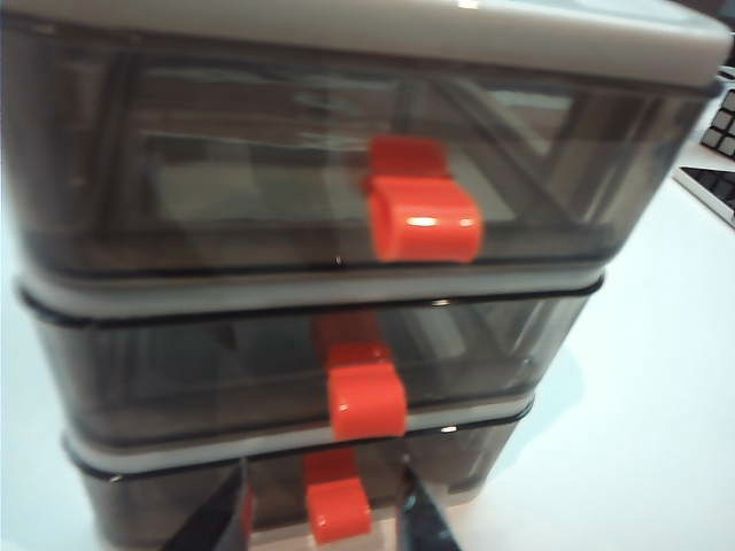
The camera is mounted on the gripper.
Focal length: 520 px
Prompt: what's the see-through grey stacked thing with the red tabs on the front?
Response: it's a small set of three stacked drawers.

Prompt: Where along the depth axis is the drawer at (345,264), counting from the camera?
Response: Looks like 10.7 centimeters.

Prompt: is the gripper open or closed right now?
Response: it's open

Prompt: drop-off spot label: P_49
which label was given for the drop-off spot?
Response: the drop-off spot is labelled P_49.

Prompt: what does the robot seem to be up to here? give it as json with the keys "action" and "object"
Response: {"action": "reaching for a pull tab", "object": "small drawer unit"}

